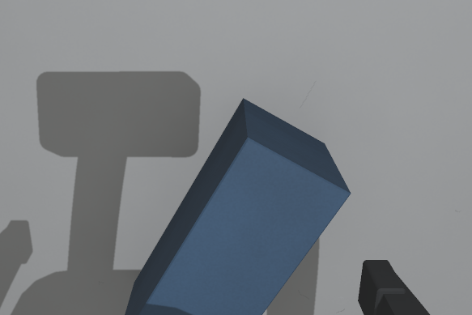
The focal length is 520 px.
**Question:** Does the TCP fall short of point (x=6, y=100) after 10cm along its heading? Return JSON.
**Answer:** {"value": false}

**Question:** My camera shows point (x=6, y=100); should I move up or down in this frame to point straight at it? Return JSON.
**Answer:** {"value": "up"}

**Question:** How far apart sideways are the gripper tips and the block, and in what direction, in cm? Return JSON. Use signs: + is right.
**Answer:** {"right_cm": 1.6}

